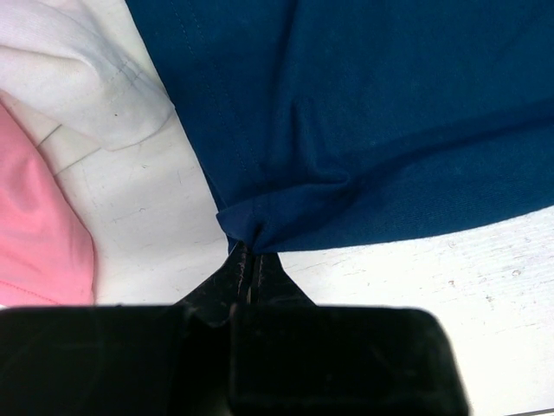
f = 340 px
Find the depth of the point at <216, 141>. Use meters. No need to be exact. Roughly 0.16 m.
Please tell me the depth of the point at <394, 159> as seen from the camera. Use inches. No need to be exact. The camera is 6 in from the point at <394, 159>.
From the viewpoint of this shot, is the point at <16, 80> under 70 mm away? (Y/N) N
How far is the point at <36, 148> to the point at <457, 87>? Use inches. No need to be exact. Roughly 8 in in a straight line.
